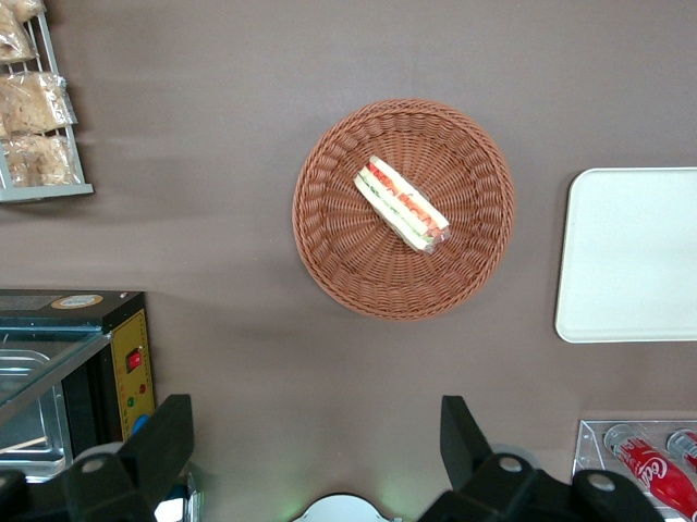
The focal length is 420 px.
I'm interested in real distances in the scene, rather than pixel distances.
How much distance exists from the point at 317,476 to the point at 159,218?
1.622 feet

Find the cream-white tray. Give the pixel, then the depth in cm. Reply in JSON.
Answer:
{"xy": [632, 256], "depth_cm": 62.7}

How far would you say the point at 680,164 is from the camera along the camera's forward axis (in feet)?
1.963

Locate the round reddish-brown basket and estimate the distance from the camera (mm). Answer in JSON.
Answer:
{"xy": [328, 250], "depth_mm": 603}

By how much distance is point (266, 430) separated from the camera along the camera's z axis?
27.33 inches

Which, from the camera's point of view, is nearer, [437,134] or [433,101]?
[433,101]

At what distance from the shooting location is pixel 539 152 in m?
0.593

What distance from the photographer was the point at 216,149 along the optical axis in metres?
0.588

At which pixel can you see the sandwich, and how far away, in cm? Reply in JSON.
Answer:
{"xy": [402, 206], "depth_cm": 51.3}

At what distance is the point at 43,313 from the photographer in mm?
532

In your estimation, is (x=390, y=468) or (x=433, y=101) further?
(x=390, y=468)

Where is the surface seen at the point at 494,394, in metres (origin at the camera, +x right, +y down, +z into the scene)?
(0.233, 0.207, 0.683)

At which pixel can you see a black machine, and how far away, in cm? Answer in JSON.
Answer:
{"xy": [110, 360], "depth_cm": 53.5}

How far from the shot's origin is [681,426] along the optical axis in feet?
2.292

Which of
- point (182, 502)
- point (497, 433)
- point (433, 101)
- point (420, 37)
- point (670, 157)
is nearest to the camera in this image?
point (433, 101)

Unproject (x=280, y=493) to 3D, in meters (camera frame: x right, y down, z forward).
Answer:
(-0.122, 0.391, 0.724)

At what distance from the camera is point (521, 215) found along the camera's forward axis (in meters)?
0.614

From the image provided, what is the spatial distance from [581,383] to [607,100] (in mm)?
431

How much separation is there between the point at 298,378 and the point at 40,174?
0.457 metres

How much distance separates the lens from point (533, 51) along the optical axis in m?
0.561

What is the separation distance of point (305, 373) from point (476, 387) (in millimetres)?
276
